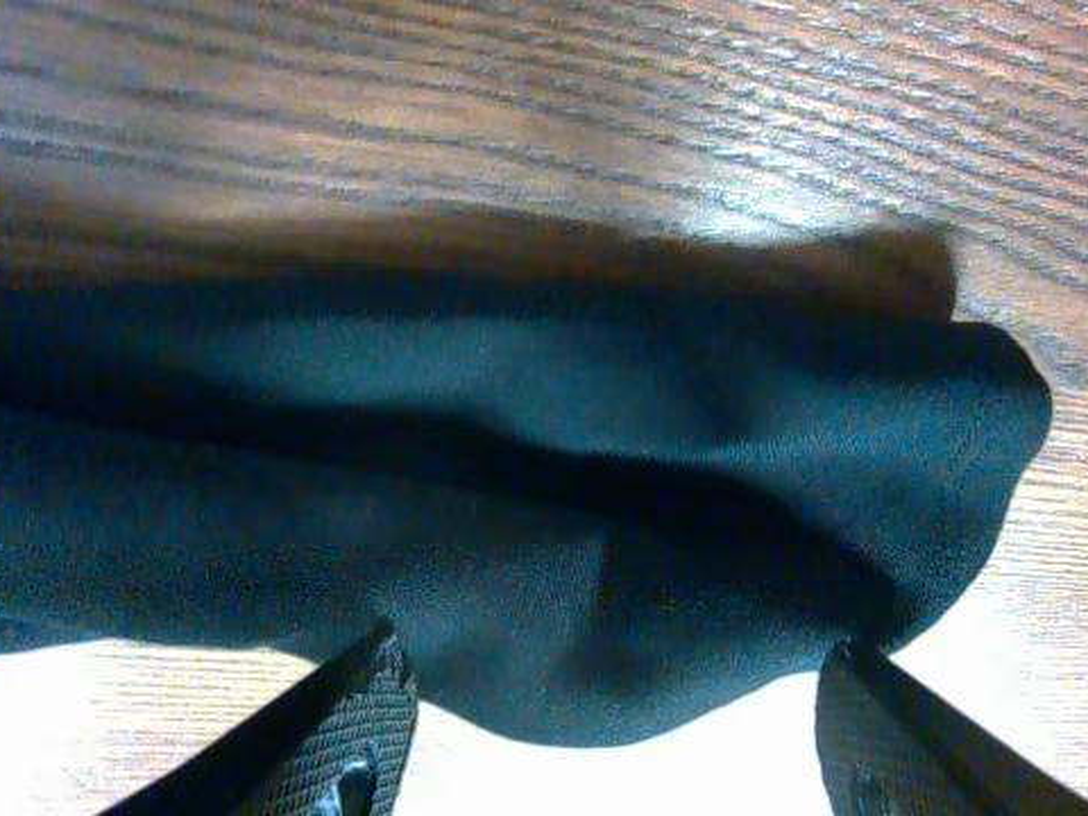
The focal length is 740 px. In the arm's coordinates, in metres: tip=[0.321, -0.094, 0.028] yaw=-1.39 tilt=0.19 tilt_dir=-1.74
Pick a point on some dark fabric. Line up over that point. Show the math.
Dark fabric: at (644, 488)
Spot straight below the gripper: (597, 604)
Error right in the image ~ 0.008 m
Error up in the image ~ 0.012 m
Image right, in the arm's axes = (cos(yaw), sin(yaw)) = (cos(-1.39), sin(-1.39)) = (0.180, -0.984)
Image up, in the arm's axes = (-sin(yaw), cos(yaw)) = (0.984, 0.180)
Move = error right * image right + error up * image up = 0.008 * (0.180, -0.984) + 0.012 * (0.984, 0.180) = (0.013, -0.006) m
New position = tip + move = (0.321, -0.094) + (0.013, -0.006) = (0.334, -0.100) m
Length of the move = sqrt(0.013**2 + (-0.006)**2) = 0.014 m
Lined up before the move (within 0.02 m)? 0.014 < 0.02, so yes
